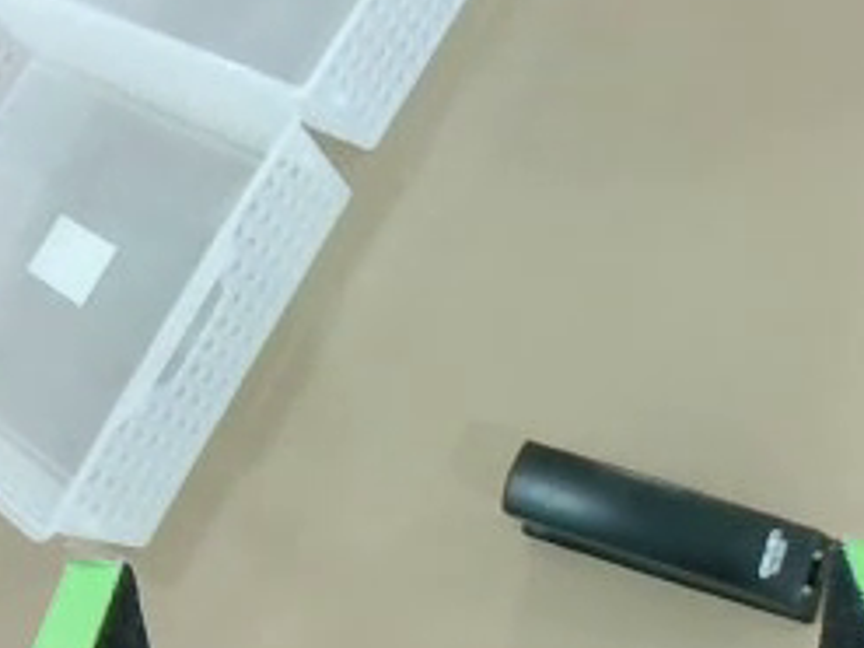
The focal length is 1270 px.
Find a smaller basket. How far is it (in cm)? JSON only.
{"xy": [393, 22], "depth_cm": 56.7}
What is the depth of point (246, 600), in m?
0.526
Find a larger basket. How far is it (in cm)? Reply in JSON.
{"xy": [204, 376], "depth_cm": 54.3}
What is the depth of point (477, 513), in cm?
50.1
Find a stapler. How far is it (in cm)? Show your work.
Position in the image: (655, 530)
Opposite edges: (651, 576), (678, 489)
Span in pixels = √((678 - 651)² + (576 - 489)²) = 91 px
Real span ≈ 3.2 cm
Distance = focal length · real span / span in pixels = 1270 · 3.2 / 91 = 44.7 cm
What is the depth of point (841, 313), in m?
0.477
